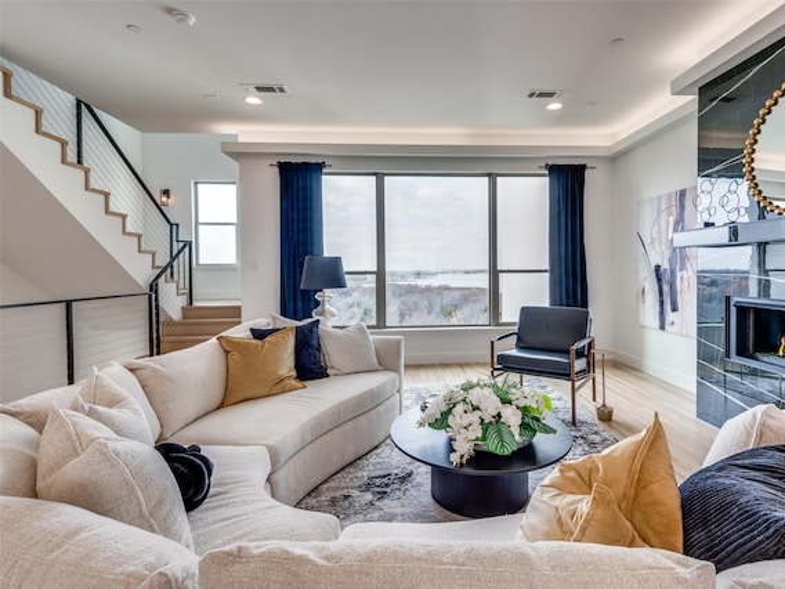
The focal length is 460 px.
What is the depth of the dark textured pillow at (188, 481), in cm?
157.0
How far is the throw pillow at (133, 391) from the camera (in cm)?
209.4
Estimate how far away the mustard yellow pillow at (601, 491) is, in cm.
93.3
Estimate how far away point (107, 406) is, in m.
1.64
